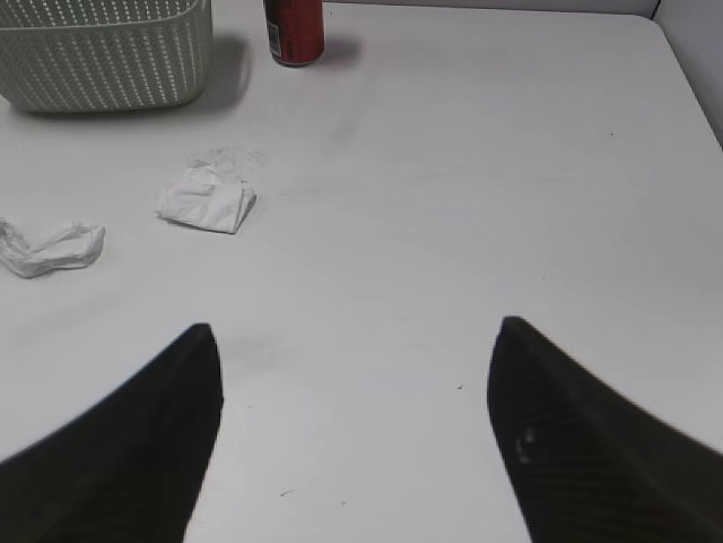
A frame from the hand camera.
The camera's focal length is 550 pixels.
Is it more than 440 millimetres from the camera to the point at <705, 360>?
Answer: No
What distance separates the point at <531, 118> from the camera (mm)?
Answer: Approx. 502 millimetres
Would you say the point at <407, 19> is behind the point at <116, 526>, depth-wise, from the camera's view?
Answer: Yes
